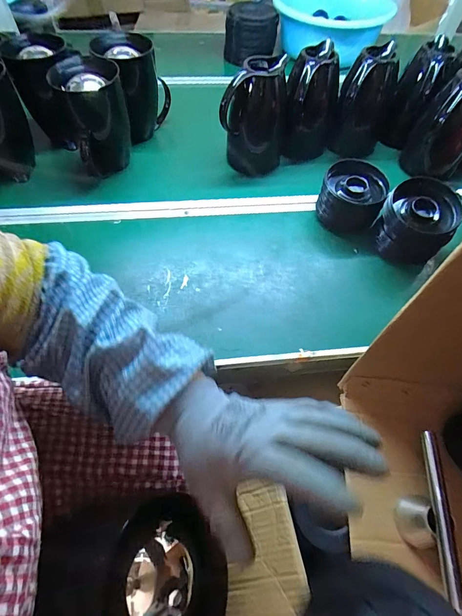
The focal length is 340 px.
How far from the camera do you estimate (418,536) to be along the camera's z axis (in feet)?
1.380

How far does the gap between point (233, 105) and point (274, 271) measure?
1.193 ft

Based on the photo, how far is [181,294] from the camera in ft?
1.956

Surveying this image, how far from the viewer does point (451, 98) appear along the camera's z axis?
0.660 m

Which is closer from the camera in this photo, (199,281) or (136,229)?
(199,281)

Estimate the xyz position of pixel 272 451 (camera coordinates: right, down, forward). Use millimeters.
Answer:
(29, 100, 234)

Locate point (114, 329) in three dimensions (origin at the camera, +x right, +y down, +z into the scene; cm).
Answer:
(-10.4, 1.9, 29.9)

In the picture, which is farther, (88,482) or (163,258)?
(163,258)

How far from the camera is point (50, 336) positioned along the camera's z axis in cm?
29.1

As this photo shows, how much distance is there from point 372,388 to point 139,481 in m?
0.359

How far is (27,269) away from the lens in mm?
291

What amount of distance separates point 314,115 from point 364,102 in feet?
0.389

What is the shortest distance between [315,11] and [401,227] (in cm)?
107.8

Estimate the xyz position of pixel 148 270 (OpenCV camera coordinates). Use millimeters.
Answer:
(-154, -70, 624)

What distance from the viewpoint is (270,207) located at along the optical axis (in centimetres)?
72.5

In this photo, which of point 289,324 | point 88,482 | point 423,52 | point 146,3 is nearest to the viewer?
point 88,482

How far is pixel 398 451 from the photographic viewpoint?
1.629 ft

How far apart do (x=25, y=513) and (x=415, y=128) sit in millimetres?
980

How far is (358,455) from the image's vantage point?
0.722 feet

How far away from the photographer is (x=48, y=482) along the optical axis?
13.00 inches

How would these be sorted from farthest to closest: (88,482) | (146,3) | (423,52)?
(146,3), (423,52), (88,482)

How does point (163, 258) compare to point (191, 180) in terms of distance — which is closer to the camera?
point (163, 258)

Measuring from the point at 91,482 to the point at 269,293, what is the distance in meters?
0.397
